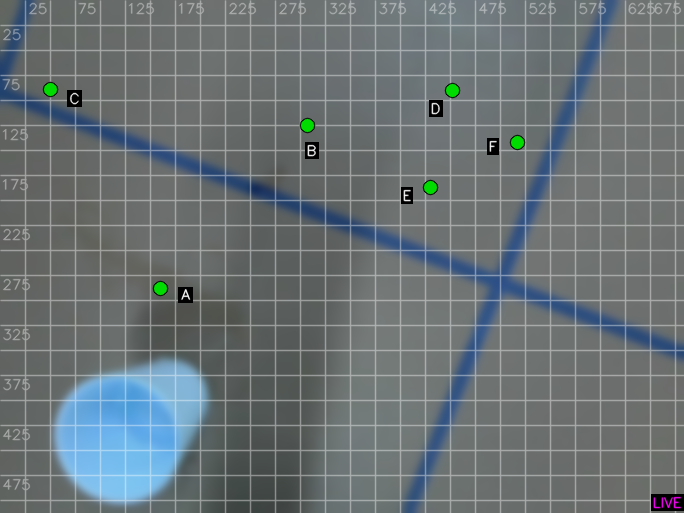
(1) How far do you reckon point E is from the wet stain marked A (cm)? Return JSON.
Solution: {"result_cm": 21.3}
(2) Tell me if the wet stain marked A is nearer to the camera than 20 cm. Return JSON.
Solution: {"result": false}
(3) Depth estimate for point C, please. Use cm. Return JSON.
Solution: {"result_cm": 36.9}
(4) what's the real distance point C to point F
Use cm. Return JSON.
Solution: {"result_cm": 34.7}
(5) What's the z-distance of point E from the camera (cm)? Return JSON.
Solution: {"result_cm": 35.5}
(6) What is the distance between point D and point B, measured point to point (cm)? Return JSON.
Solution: {"result_cm": 10.7}
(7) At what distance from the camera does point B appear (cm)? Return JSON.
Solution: {"result_cm": 35.9}
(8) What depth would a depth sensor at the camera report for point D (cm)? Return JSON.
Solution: {"result_cm": 35.1}
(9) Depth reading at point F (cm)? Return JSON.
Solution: {"result_cm": 35.0}
